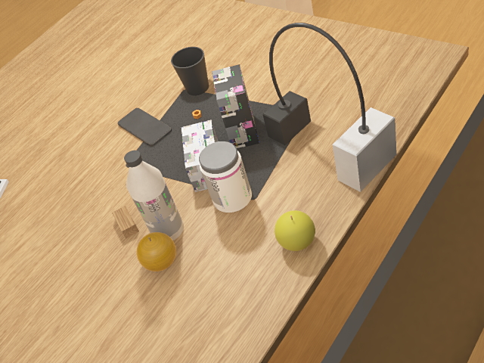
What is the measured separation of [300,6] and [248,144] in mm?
1427

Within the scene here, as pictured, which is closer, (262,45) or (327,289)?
(262,45)

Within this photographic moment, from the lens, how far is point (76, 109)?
1.61 m

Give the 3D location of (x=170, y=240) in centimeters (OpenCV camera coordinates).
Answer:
(-13.5, 11.1, 118.8)

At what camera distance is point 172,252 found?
1.18 metres

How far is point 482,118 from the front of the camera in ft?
3.26

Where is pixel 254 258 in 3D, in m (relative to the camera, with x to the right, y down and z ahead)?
(0.024, 0.145, 1.182)

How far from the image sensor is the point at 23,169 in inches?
58.82

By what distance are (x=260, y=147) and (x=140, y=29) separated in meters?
0.65

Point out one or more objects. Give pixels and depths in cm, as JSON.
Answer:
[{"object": "cup", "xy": [193, 73], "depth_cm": 148.3}, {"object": "block", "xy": [125, 221], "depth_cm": 127.8}]

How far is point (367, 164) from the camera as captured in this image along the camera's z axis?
1200 millimetres

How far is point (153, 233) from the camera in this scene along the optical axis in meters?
1.19

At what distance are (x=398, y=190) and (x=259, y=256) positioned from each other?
1.15m

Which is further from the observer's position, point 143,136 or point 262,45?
point 262,45

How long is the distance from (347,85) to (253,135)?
26.7cm

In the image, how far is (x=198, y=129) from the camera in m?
1.34

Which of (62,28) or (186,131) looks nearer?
(186,131)

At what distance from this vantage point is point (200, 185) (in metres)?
1.31
